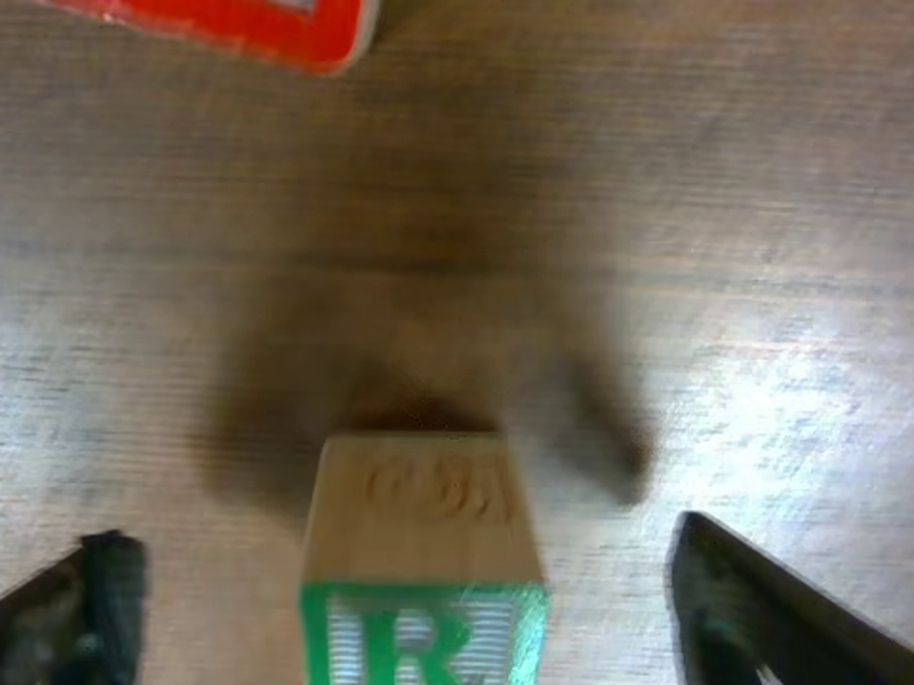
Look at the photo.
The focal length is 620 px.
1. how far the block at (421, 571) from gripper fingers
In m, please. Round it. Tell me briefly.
Close to 0.02 m.
